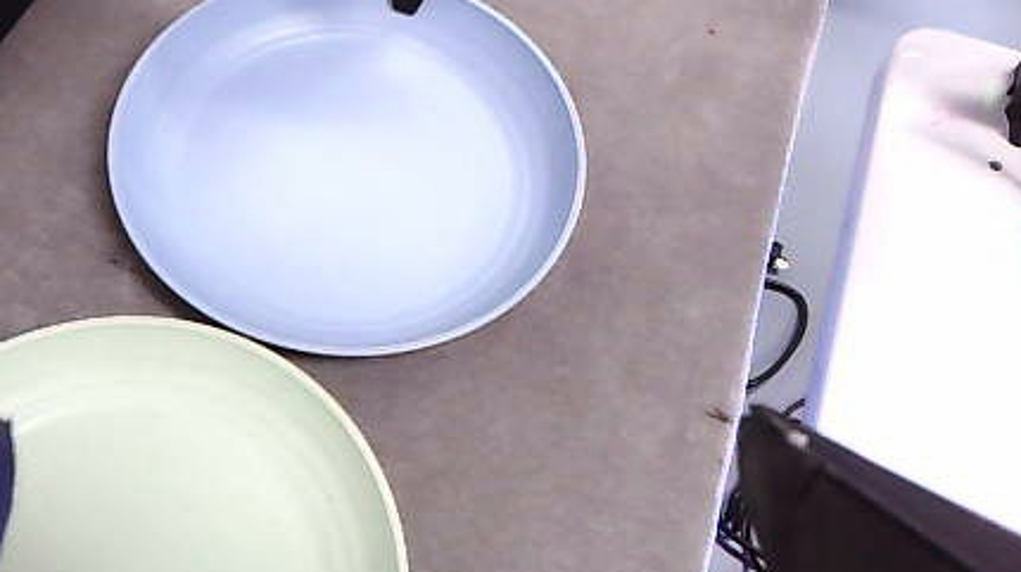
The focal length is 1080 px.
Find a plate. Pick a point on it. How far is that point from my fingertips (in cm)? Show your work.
Where the fingertips would meet: at (378, 447), depth ≈ 13.3 cm
Plate: at (347, 174), depth ≈ 47.1 cm
Ahead = object depth - fingertip depth = 47.1 - 13.3 = 33.8 cm
Right of the fingertips ≈ -1.4 cm
Down from the fingertips ≈ -5.1 cm
Straight-line distance = sqrt(ahead^2 + right^2 + down^2) = sqrt(33.8^2 + (-1.4)^2 + (-5.1)^2) = 34.2 cm
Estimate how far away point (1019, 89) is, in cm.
49.7
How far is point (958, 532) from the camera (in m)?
0.097
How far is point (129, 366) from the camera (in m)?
0.404
